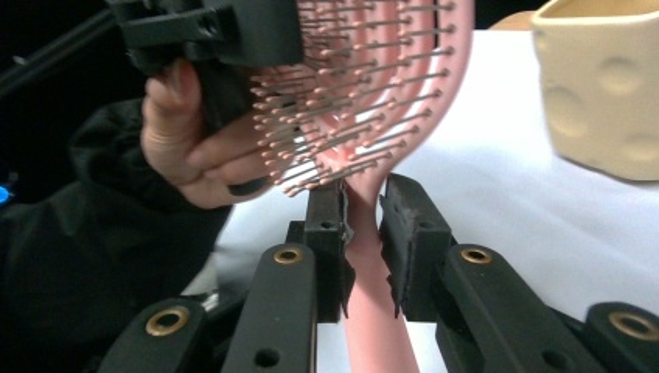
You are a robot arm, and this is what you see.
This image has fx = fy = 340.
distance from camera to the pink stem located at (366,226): 9.2 cm.
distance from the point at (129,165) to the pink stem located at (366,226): 19.3 cm.
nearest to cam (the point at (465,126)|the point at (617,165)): The point at (617,165).
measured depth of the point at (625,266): 18.4 cm.
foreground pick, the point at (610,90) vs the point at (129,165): The point at (610,90).
